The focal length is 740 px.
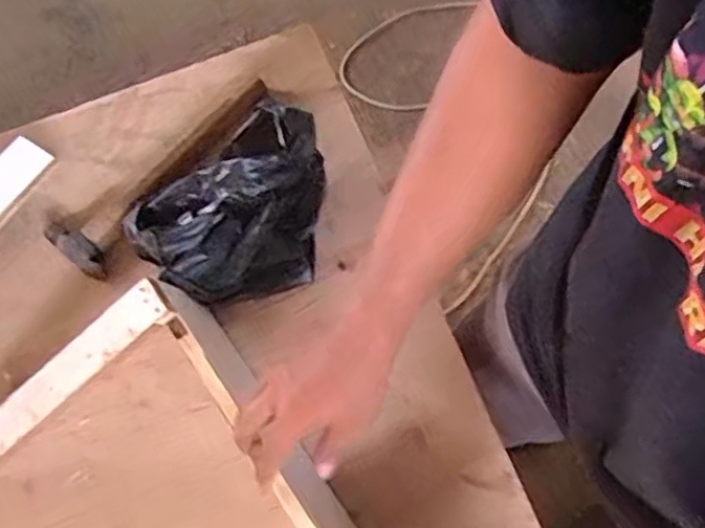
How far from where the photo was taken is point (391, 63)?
1.713 meters

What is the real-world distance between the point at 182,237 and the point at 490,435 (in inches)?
14.00

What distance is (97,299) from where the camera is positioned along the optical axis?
789 mm

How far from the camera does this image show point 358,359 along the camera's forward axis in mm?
549

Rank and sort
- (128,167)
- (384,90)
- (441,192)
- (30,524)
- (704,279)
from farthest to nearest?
(384,90) > (128,167) > (30,524) > (441,192) > (704,279)

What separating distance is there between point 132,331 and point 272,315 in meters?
0.142

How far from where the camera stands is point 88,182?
33.70 inches

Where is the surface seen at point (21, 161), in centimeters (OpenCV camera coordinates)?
(-37.5, -11.6, 83.4)

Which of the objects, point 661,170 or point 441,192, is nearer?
point 661,170

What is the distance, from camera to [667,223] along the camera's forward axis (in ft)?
1.124

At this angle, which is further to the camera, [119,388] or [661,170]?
[119,388]

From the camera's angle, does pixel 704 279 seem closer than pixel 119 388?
Yes

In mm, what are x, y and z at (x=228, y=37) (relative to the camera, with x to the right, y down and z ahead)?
(-295, -540, 1753)

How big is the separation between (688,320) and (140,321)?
49.5cm

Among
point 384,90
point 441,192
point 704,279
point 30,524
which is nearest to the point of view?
point 704,279

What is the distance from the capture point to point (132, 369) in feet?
2.443

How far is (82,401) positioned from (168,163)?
0.275m

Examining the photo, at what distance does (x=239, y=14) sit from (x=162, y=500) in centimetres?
132.0

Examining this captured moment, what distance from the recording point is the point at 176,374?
740 millimetres

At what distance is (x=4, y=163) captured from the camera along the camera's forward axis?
83.2 cm

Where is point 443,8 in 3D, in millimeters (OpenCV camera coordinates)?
(214, -600, 1730)

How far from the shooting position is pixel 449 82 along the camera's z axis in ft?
1.527

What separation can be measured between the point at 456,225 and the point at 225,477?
0.349 meters
